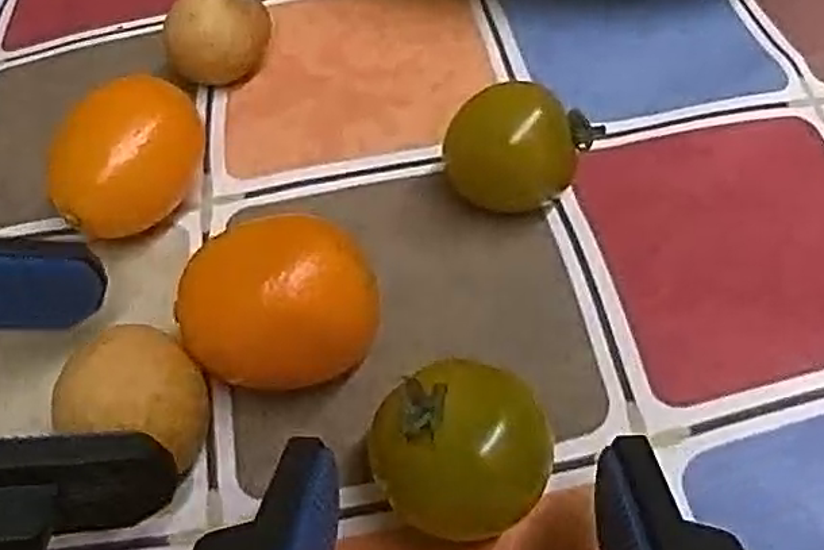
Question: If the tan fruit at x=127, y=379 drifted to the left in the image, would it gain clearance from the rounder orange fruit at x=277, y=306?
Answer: yes

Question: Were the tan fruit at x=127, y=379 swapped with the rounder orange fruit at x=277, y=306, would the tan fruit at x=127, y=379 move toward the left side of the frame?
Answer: no

